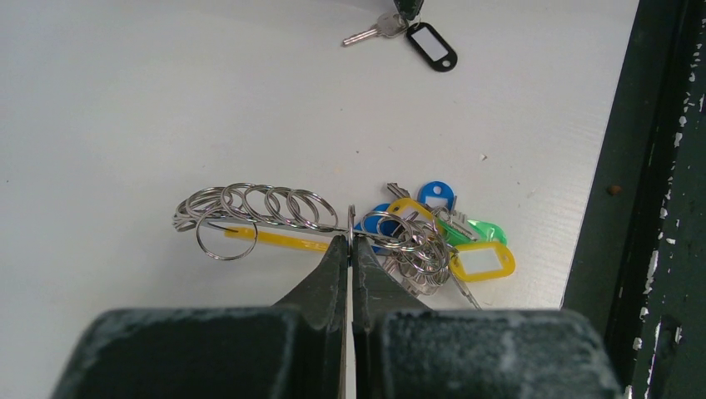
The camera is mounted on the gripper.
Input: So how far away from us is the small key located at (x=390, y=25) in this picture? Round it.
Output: About 11 inches from the camera.
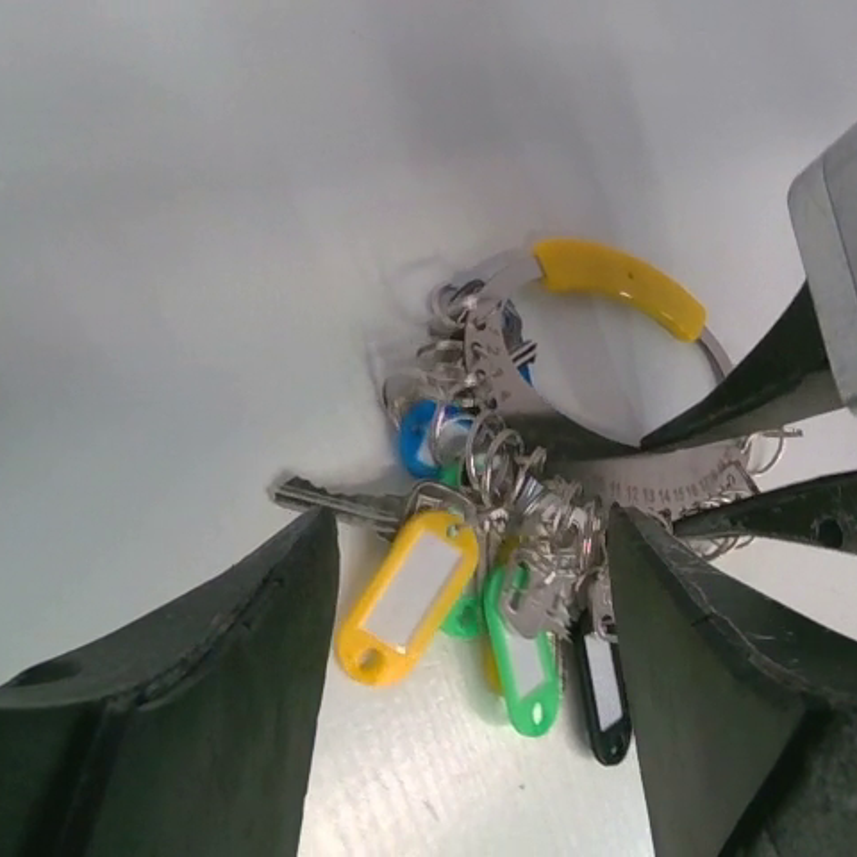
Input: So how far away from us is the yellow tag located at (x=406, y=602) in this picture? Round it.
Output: About 8 inches from the camera.
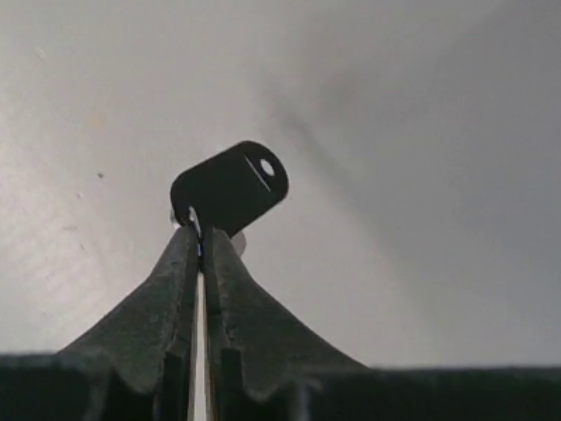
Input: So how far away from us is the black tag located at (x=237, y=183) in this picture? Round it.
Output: About 7 inches from the camera.
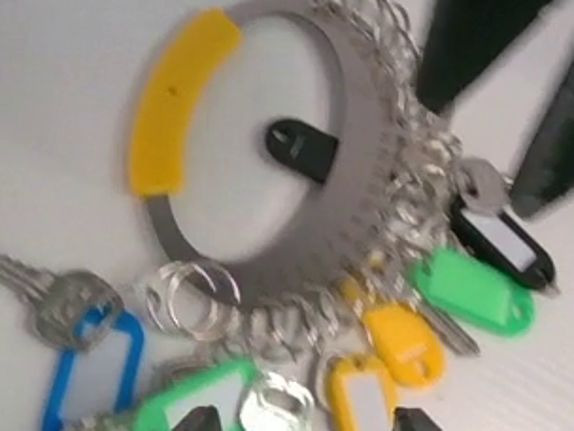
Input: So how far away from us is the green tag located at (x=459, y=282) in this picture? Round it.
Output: About 11 inches from the camera.
